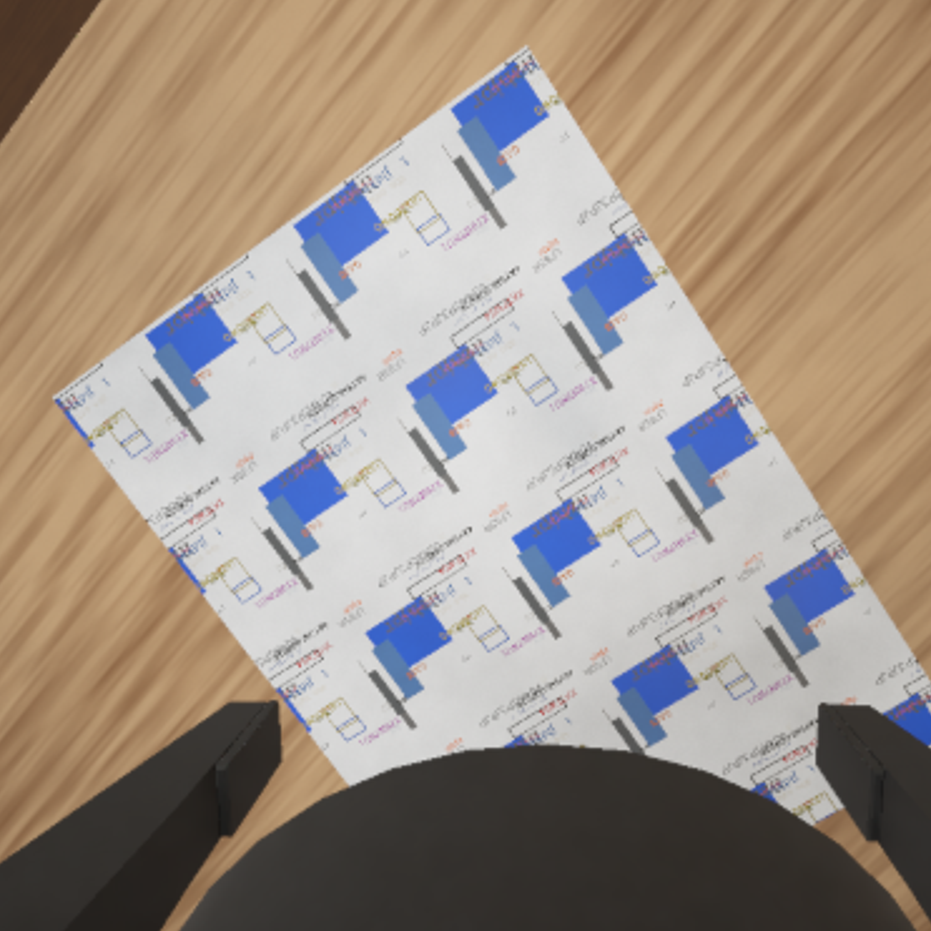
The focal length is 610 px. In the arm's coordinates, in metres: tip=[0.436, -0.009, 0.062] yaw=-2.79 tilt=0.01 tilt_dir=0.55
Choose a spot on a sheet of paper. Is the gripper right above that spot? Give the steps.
Sheet of paper: pixel (495, 475)
Where the gripper would land: (550, 561)
Error right in the picture ≈ -0.020 m
Error up in the picture ≈ 0.032 m
Picture right, in the arm's axes = (cos(yaw), sin(yaw)) = (cos(-2.79), sin(-2.79)) = (-0.939, -0.344)
Picture up, in the arm's axes = (-sin(yaw), cos(yaw)) = (0.344, -0.939)
Move = error right × picture right + error up × picture up = -0.020 × (-0.939, -0.344) + 0.032 × (0.344, -0.939) = (0.030, -0.023) m
New position = tip + move = (0.436, -0.009) + (0.030, -0.023) = (0.466, -0.032) m
Distance to move = √(0.030² + (-0.023)²) = 0.038 m
Lined up (within 0.02 m)? 0.038 ≥ 0.02, so no
